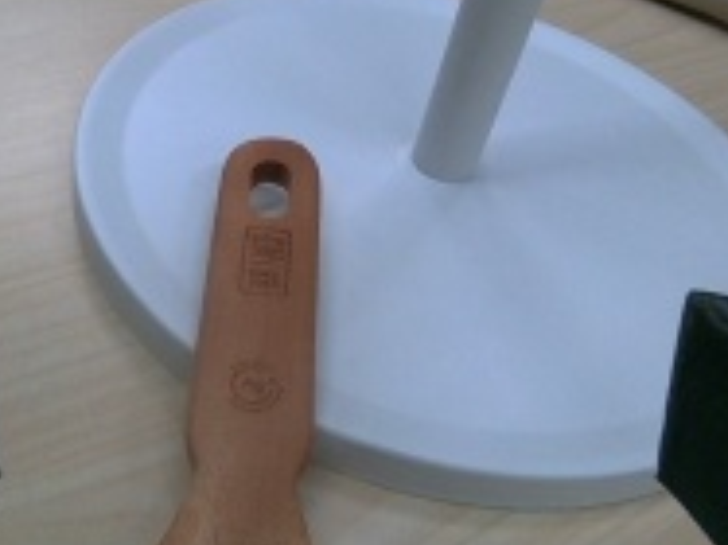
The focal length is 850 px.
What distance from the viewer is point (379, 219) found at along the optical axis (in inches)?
8.90

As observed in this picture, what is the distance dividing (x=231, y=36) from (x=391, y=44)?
0.056 m

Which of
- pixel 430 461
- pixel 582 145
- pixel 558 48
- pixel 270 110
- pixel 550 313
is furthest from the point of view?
pixel 558 48

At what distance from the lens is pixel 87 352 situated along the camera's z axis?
0.615 ft

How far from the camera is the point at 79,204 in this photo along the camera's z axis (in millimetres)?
206

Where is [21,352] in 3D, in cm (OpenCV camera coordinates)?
(-7.8, 1.8, 18.3)

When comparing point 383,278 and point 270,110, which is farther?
point 270,110

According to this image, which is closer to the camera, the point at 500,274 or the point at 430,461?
the point at 430,461

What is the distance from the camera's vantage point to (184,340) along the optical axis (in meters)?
0.181

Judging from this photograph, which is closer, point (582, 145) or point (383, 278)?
point (383, 278)

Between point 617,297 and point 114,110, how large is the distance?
14.4 cm

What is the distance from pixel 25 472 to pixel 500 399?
103 millimetres

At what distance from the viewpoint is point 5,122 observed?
23.7 centimetres

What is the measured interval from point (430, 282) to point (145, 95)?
0.100 meters

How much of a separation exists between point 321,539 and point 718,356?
98mm

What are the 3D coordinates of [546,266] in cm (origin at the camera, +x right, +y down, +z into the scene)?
(4.7, -0.1, 22.9)

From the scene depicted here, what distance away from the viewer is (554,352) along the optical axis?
0.207 m

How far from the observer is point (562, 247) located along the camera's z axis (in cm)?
23.6

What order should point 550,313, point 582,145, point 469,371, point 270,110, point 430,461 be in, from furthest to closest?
point 582,145 → point 270,110 → point 550,313 → point 469,371 → point 430,461

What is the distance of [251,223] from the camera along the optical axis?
0.195 meters

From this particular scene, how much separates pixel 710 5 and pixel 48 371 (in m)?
0.319

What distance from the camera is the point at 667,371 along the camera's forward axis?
0.211 m

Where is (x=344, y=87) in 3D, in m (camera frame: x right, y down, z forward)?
(-0.007, -0.058, 0.267)
